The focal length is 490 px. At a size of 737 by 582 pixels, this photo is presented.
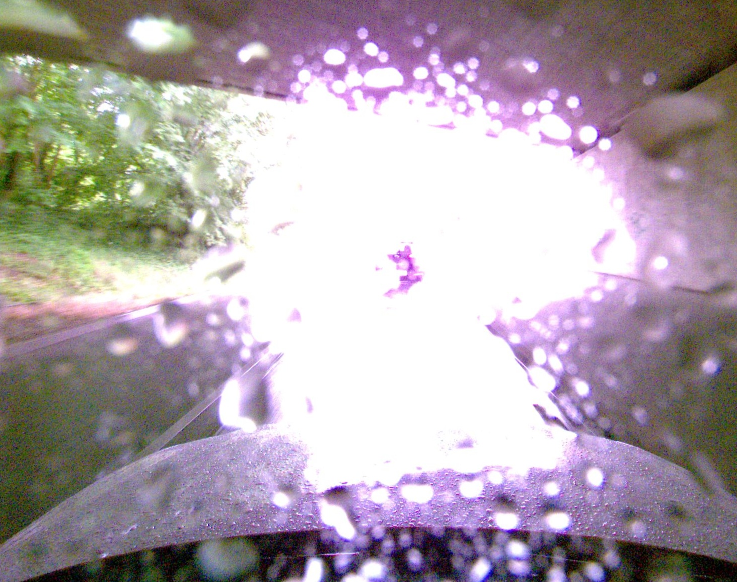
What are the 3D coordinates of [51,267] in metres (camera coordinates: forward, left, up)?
(13.05, 8.22, 0.68)

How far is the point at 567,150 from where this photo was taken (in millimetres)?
16779

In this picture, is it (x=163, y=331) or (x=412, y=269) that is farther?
(x=412, y=269)

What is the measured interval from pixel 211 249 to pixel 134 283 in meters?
6.73

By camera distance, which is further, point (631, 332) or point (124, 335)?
point (124, 335)

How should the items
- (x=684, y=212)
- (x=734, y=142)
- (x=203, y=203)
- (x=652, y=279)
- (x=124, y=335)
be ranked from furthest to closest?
(x=203, y=203)
(x=652, y=279)
(x=684, y=212)
(x=734, y=142)
(x=124, y=335)

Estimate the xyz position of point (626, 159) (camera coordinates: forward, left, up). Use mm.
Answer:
(12563, -7017, 3540)

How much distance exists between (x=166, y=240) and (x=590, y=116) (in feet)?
50.9

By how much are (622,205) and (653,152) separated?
2.04m

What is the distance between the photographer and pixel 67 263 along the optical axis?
1373cm

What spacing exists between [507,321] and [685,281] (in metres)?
5.60

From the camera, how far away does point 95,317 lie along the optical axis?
9.22m

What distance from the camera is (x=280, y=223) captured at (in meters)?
21.4

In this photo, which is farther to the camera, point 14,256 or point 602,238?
point 602,238

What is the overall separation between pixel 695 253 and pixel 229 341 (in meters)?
9.52

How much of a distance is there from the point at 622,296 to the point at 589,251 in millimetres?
6549

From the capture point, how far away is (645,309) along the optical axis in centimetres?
814

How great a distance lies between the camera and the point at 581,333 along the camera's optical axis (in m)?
6.59

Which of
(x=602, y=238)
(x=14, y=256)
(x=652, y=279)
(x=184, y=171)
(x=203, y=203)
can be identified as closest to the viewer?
(x=652, y=279)

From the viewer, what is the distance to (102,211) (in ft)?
57.8

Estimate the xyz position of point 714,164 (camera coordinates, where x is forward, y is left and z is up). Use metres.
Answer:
(9.11, -6.84, 2.48)

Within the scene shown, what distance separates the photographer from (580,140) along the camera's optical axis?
15.3m

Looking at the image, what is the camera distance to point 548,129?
14202mm
